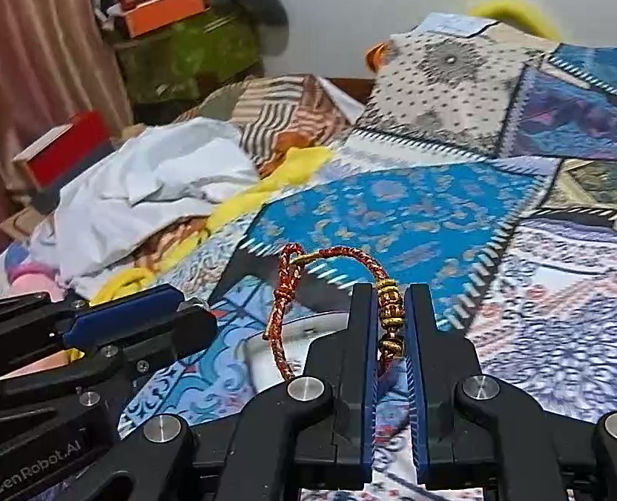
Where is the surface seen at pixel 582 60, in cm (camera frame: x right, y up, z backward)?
(46.2, 31.7, -62.9)

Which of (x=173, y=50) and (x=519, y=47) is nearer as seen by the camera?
(x=519, y=47)

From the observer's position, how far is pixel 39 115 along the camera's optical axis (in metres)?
1.58

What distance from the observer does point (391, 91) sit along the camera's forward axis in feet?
2.21

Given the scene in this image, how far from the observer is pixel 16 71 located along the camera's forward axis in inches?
56.98

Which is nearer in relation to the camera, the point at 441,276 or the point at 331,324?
the point at 331,324

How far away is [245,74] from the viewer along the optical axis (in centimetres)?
184.5

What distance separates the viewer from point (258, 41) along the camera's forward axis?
1.79 metres

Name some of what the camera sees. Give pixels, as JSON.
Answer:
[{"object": "red-and-gold thread bracelet", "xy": [322, 290]}, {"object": "box", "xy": [316, 336]}]

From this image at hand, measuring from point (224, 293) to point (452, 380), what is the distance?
0.33m

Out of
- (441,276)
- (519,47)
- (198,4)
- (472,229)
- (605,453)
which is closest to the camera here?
(605,453)

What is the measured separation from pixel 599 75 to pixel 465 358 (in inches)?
29.75

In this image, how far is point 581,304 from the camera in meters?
0.28

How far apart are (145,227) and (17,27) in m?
1.36

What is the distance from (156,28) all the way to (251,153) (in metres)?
0.79

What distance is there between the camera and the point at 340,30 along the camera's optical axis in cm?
161.2

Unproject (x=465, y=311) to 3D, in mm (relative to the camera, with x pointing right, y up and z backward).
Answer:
(116, -48, -330)

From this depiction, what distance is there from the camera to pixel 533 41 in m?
0.71
